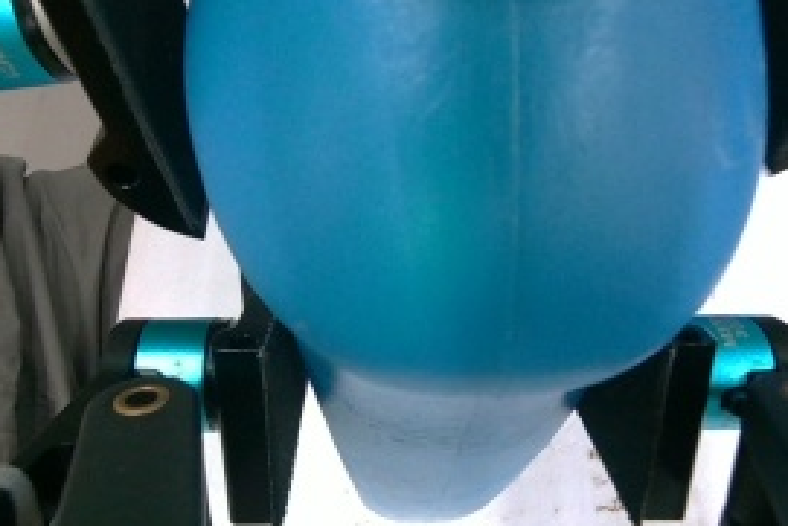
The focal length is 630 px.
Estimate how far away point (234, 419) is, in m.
0.075
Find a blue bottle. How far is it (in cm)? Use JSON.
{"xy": [478, 140], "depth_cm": 4.1}
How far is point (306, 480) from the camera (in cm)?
27.9
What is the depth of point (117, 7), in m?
0.061
